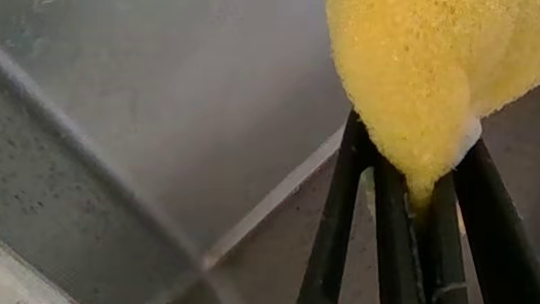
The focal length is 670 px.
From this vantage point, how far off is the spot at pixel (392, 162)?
4.0 inches
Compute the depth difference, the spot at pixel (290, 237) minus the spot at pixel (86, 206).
3.8 inches
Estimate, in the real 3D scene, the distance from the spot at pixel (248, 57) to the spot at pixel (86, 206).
6.4 inches
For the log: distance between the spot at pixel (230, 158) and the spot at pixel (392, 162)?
14.0 inches
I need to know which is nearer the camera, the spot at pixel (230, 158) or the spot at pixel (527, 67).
the spot at pixel (527, 67)
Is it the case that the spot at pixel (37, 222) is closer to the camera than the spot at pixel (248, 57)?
yes
